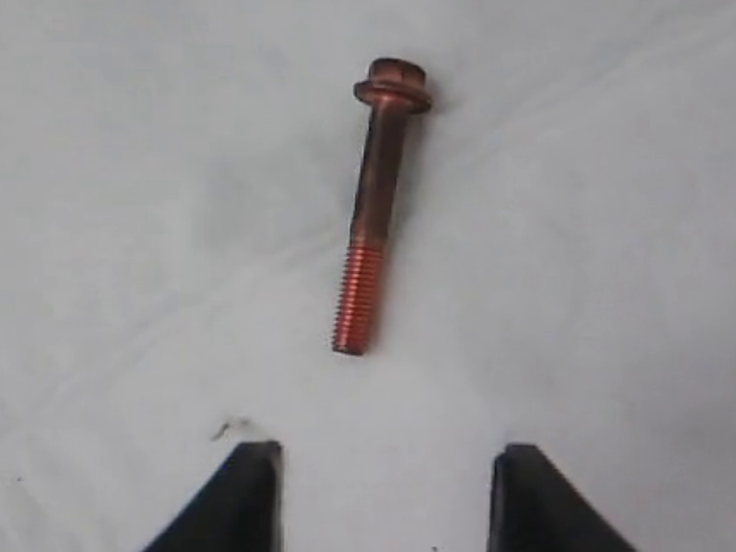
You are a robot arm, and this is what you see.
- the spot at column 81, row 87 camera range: 24.6 cm
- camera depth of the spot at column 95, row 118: 24.3 cm
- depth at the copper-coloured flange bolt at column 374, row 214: 22.4 cm
